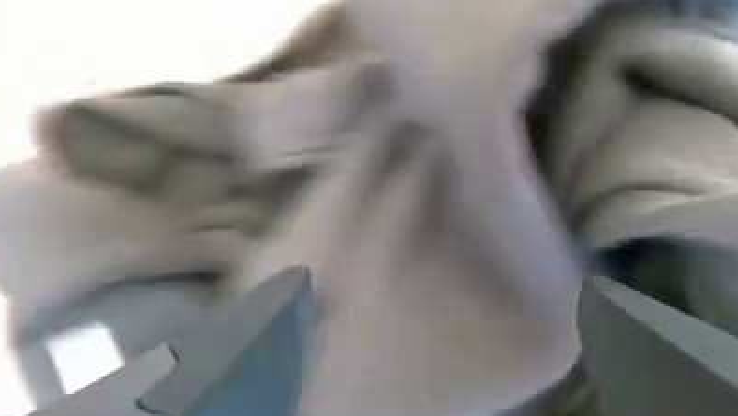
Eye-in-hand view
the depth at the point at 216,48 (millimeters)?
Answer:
Depth: 518 mm.
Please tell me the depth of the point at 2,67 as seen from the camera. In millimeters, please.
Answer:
About 464 mm from the camera.
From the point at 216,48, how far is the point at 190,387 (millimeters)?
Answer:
Straight line: 492 mm.
